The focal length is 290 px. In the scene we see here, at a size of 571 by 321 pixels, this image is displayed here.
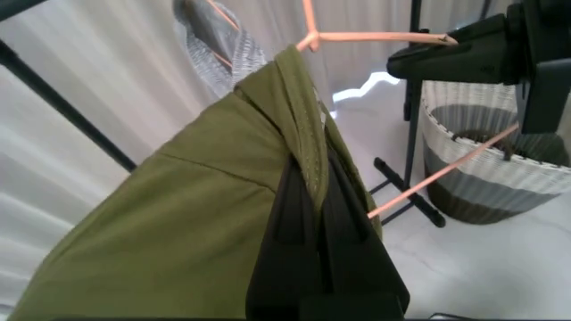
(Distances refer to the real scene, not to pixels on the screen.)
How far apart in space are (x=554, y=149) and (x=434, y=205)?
0.432 metres

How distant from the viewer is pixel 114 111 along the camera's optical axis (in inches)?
44.26

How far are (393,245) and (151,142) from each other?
1114 mm

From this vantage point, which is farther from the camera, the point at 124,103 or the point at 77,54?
the point at 124,103

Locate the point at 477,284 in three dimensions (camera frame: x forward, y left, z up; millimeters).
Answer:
(998, -676, -428)

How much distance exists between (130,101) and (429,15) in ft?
4.978

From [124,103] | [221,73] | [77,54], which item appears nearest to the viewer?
[221,73]

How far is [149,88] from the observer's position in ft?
3.673

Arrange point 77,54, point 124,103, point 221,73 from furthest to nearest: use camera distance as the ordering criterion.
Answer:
1. point 124,103
2. point 77,54
3. point 221,73

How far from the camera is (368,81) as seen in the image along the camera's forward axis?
1.638 m

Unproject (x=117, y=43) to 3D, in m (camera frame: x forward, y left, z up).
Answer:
(0.964, 0.559, 0.400)

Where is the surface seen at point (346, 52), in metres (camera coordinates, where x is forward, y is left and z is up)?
(1.413, -0.309, 0.539)

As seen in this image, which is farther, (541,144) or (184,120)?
(184,120)

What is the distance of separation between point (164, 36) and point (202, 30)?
630mm

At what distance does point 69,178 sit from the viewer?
3.967ft

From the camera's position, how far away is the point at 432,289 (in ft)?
3.362

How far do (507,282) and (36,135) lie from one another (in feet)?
5.733

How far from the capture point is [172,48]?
3.446ft

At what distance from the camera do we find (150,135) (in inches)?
49.50

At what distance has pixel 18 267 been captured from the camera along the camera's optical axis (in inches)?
52.59

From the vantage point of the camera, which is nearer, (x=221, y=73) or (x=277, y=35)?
(x=221, y=73)

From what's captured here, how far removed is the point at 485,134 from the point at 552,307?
0.614 meters

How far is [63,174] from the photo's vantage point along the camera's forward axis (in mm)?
1188
